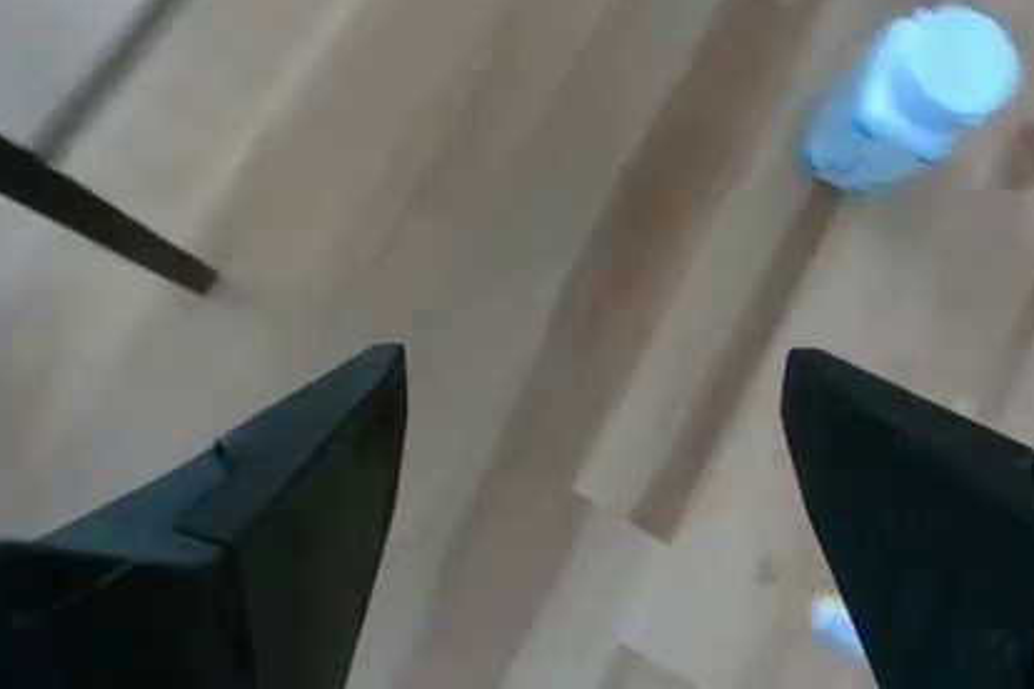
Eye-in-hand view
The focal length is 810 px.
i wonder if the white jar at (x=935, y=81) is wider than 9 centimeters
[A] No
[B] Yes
A
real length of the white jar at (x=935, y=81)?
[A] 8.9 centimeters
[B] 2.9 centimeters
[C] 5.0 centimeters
A
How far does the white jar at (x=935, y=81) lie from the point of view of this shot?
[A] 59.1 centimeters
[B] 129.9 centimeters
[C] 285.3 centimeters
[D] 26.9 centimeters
D
